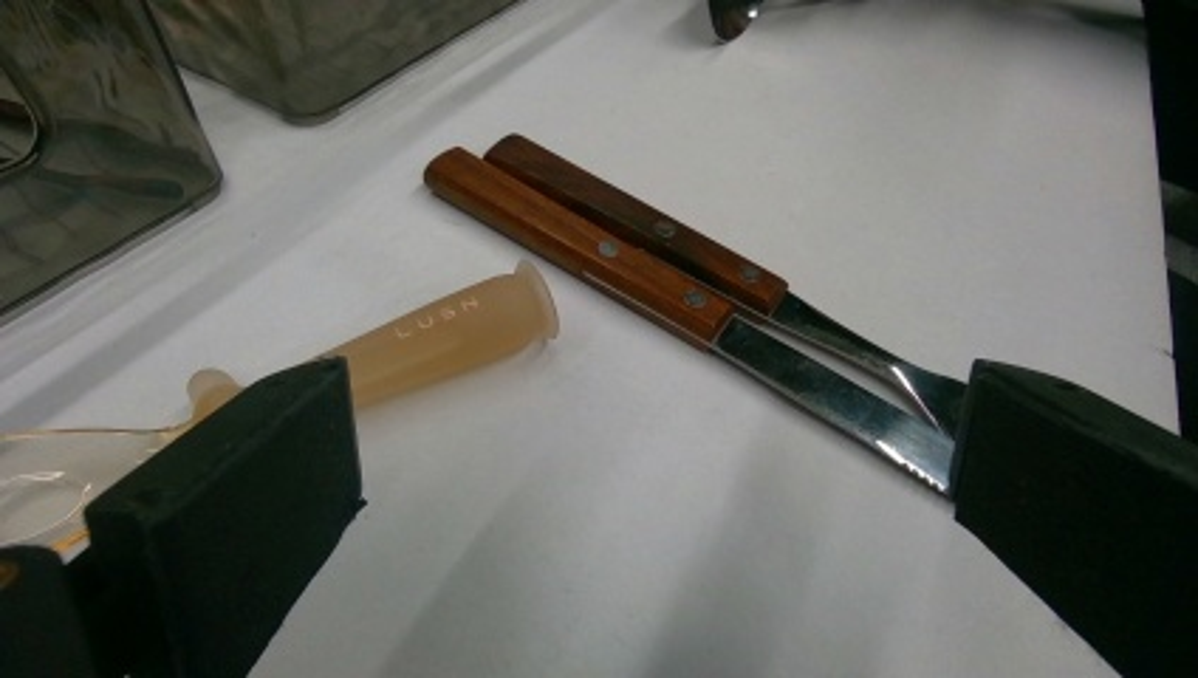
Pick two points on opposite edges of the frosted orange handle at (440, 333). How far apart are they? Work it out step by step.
True size ≈ 1.6 cm
Endpoints: (429, 307), (457, 371)
Apparent size = √((457 - 429)² + (371 - 307)²) = 70 px
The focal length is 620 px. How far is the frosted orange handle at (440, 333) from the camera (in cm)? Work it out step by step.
Depth = focal length · true size / apparent size = 620 · 1.6 / 70 = 14.2 cm
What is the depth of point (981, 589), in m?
0.13
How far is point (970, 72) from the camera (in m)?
0.28
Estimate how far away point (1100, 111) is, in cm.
26.6
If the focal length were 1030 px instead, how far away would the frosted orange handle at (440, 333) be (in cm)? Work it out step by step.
Depth = focal length · true size / apparent size = 1030 · 1.6 / 70 = 23.5 cm
